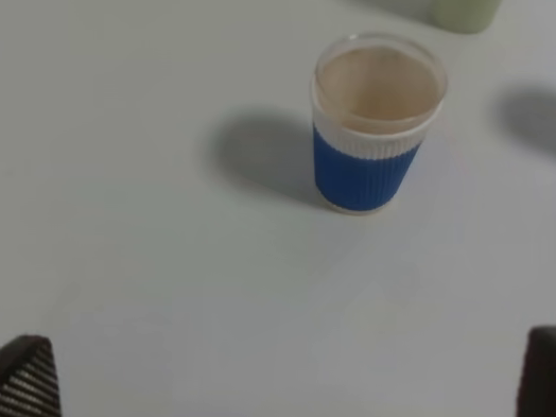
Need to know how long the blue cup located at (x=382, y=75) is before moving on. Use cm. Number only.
7.0

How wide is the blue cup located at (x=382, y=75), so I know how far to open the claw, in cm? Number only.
4.3

